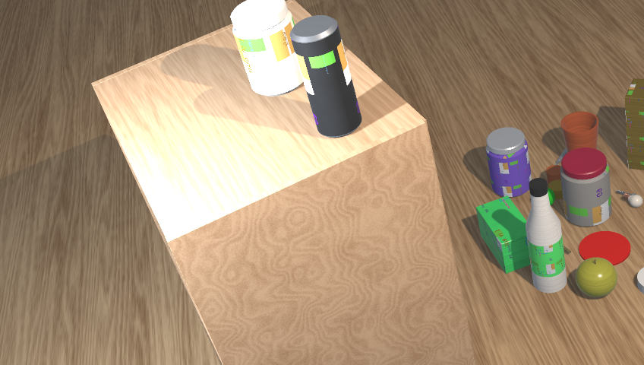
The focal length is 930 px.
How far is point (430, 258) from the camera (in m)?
1.149
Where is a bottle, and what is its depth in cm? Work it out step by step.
Pixel: (544, 241)
Edges: (527, 237), (561, 233)
Size in pixels = √((561 - 527)² + (237 - 233)²) = 34 px
Real size ≈ 5.7 cm
Distance from the camera = focal length × real size / size in pixels = 930 × 5.7 / 34 = 155.9 cm
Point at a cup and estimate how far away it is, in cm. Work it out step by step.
Pixel: (580, 130)
Edges: (563, 133), (598, 128)
Size in pixels = √((598 - 563)² + (133 - 128)²) = 35 px
Real size ≈ 6.7 cm
Distance from the camera = focal length × real size / size in pixels = 930 × 6.7 / 35 = 178.0 cm
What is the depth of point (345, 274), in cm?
110.6
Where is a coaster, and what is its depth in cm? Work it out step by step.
Pixel: (605, 246)
Edges: (580, 243), (629, 251)
Size in pixels = √((629 - 580)² + (251 - 243)²) = 50 px
Real size ≈ 9.0 cm
Distance from the camera = focal length × real size / size in pixels = 930 × 9.0 / 50 = 167.4 cm
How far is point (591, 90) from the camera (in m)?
2.109
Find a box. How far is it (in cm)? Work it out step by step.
Pixel: (504, 233)
Edges: (493, 201), (519, 269)
Size in pixels = √((519 - 493)² + (269 - 201)²) = 73 px
Real size ≈ 13.9 cm
Distance from the camera = focal length × real size / size in pixels = 930 × 13.9 / 73 = 177.1 cm
